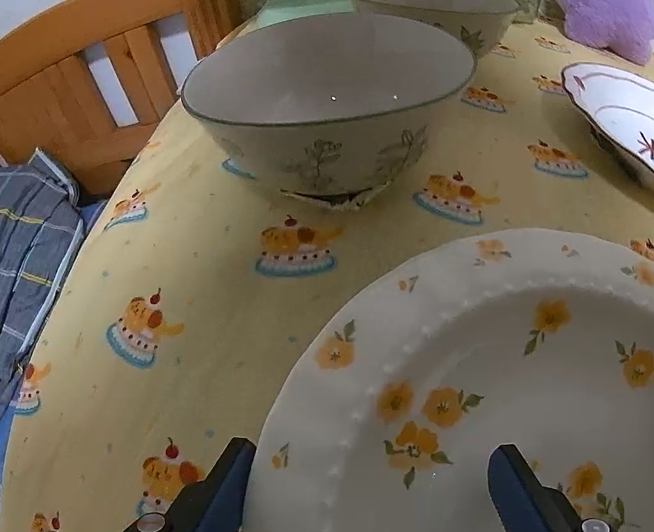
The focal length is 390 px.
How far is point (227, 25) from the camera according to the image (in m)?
0.483

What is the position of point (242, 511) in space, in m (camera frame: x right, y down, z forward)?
(-0.025, 0.064, 0.089)

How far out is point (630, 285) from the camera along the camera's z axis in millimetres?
116

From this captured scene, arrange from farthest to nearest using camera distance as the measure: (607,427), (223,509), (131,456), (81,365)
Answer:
1. (81,365)
2. (131,456)
3. (607,427)
4. (223,509)

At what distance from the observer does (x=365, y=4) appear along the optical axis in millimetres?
223

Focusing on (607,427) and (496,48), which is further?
(496,48)

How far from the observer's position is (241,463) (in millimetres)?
96

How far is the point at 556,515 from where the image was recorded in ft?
0.208

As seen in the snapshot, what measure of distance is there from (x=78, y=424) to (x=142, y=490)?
0.157ft

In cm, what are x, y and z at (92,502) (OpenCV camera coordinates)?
(-10.3, 9.1, 12.2)

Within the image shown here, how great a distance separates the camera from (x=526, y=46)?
32.0cm

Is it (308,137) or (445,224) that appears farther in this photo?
(445,224)

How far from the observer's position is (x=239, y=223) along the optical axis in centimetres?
19.7

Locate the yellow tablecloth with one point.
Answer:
(215, 253)

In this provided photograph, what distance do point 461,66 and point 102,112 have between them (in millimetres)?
729

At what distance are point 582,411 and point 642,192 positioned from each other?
16.6cm

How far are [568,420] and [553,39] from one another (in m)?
0.425

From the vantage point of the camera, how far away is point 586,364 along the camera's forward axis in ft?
0.391
